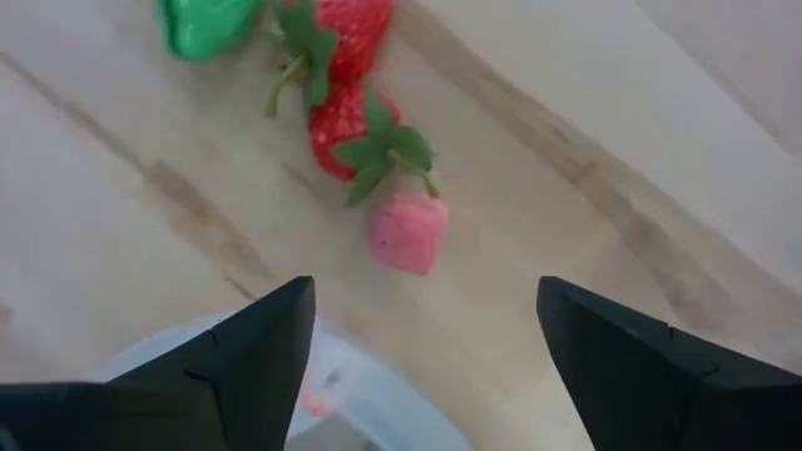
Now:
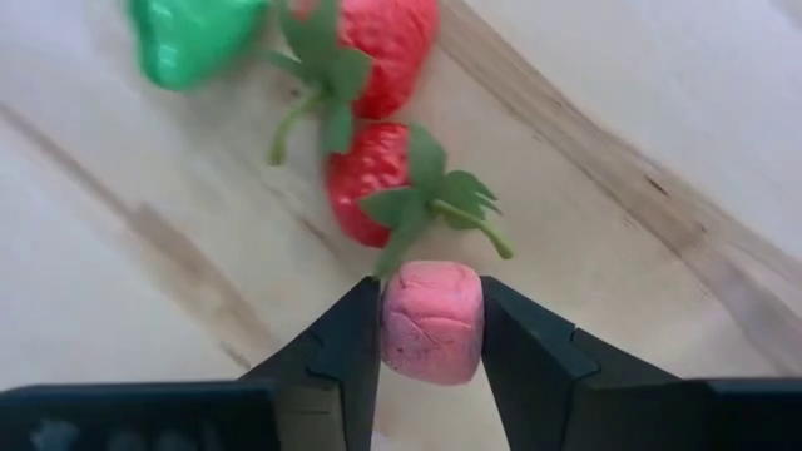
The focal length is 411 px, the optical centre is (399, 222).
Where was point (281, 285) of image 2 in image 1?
[274, 223]
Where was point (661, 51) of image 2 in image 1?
[556, 33]
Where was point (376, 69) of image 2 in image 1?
[343, 43]
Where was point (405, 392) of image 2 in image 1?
[375, 307]
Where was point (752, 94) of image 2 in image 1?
[621, 65]
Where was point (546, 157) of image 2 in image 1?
[477, 113]
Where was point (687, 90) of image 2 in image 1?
[576, 62]
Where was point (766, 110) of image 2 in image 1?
[631, 77]
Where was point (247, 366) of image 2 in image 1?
[246, 293]
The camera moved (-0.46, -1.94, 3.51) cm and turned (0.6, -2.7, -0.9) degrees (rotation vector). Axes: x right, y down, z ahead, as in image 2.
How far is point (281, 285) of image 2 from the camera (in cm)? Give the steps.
Match in image 1: (274, 223)
Lens distortion: small
Corrected for the turn = (274, 223) rotated by (-0.6, 2.7, 0.9) degrees = (295, 225)
Shift in y = 225 - 285 = -60 px
Pixels from centre = 225 - 222 = 3 px
Depth = (focal length × move down - pixels from centre × move ahead) / shift = (411 × (-1.94) - 3 × 3.51) / (-60) = (-797.34 - 10.53) / (-60) = -807.87 / (-60) = 13.5 cm
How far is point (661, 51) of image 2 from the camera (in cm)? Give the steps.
Match in image 1: (556, 33)
Lens distortion: small
Corrected for the turn = (556, 33) rotated by (-0.6, 2.7, 0.9) degrees = (581, 37)
Shift in x = 581 - 661 = -80 px
Pixels from centre = 581 - 399 = 182 px
Depth = (focal length × move right - pixels from centre × move ahead) / shift = (411 × (-0.46) - 182 × 3.51) / (-80) = (-189.06 - 638.82) / (-80) = -827.88 / (-80) = 10.3 cm
